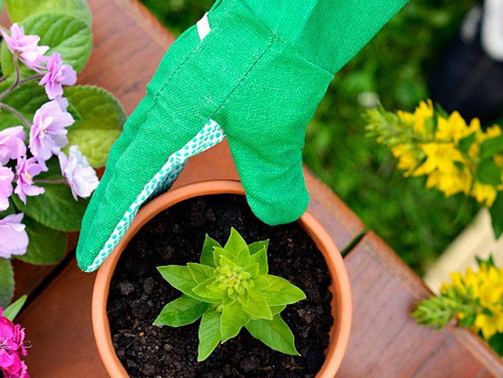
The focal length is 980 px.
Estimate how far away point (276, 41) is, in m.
0.560
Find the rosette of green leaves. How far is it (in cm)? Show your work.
Location: (230, 295)
Edge pixels: (158, 270), (302, 298)
Apparent size = √((302 - 158)² + (298 - 270)²) = 147 px
Actual size ≈ 8.8 cm
Depth = focal length × actual size / apparent size = 980 × 8.8 / 147 = 58.7 cm
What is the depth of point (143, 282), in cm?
64.5
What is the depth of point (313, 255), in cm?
65.5
